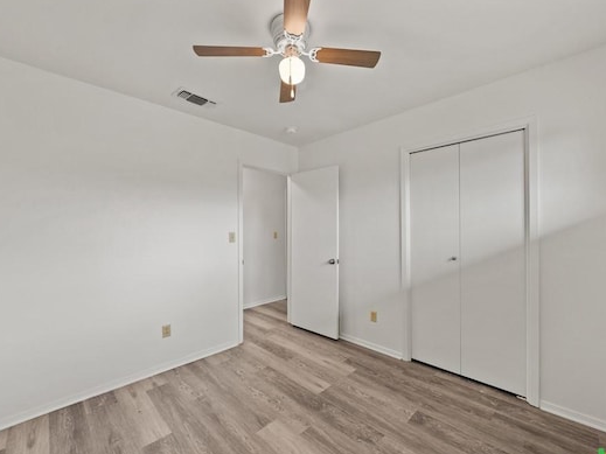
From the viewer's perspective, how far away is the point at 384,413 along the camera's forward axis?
1.87 meters

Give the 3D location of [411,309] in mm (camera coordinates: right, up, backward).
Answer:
(1072, -813, -2622)

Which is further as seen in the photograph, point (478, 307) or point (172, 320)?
point (172, 320)

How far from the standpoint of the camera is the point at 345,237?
319cm

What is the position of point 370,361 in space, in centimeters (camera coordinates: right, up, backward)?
(67, -132, -264)

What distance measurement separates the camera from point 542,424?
169 cm

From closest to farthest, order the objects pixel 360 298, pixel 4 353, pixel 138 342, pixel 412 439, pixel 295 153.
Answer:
pixel 412 439, pixel 4 353, pixel 138 342, pixel 360 298, pixel 295 153

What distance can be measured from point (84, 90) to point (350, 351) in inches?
130

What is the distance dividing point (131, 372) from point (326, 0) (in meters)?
3.05

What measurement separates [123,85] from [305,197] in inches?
80.4

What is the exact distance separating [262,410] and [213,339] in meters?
1.18

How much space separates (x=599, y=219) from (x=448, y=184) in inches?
39.1

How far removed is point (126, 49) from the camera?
1.87 meters

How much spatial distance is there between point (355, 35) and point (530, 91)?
1371 millimetres

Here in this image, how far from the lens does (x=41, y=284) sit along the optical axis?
6.88 feet

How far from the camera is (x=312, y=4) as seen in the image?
1.43m

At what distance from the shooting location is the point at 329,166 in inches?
132

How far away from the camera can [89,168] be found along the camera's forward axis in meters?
2.32

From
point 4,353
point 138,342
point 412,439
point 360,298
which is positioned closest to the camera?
point 412,439

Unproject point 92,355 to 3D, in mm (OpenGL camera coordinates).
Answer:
(-1648, -1022, -2285)

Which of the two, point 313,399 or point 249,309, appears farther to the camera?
point 249,309

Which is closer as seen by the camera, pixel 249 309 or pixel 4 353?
pixel 4 353

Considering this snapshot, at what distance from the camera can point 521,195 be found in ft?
6.47
